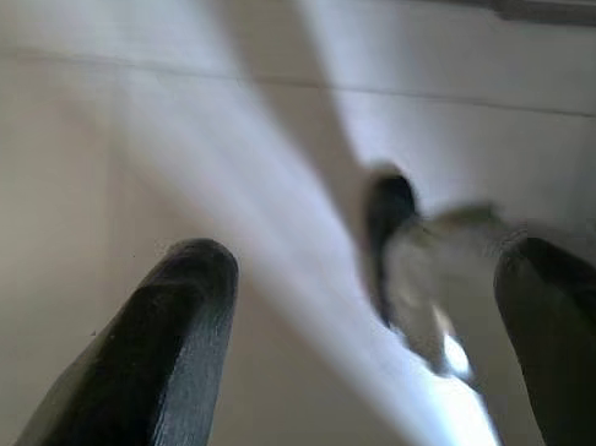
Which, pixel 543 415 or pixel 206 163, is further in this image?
pixel 206 163

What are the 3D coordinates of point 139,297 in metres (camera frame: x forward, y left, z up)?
(0.074, 0.023, -0.011)

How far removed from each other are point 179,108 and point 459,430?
55.6 centimetres

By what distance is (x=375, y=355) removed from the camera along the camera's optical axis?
2.119 ft

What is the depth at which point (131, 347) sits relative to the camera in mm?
64

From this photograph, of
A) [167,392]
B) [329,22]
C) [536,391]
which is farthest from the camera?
[329,22]

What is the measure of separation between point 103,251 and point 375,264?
35.5 centimetres

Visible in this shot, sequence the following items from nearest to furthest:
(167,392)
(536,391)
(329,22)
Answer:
(167,392), (536,391), (329,22)

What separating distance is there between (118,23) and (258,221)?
29.9cm

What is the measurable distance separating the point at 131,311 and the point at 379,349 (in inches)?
23.95

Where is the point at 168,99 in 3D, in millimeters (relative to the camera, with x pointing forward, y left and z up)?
(642, 161, 154)

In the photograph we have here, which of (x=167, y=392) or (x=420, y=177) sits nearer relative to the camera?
(x=167, y=392)

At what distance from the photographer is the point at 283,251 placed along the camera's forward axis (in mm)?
648

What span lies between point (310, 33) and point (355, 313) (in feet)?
1.164

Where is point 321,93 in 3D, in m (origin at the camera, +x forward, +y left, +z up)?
(0.624, -0.030, 0.160)

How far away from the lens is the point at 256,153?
640 millimetres

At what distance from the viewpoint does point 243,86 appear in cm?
63.4

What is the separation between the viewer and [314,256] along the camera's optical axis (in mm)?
644

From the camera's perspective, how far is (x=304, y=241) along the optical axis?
2.112ft

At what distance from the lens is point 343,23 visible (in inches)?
24.07

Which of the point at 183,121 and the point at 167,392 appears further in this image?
the point at 183,121

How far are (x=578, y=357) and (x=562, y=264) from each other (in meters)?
0.018

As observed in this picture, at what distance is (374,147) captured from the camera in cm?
62.4
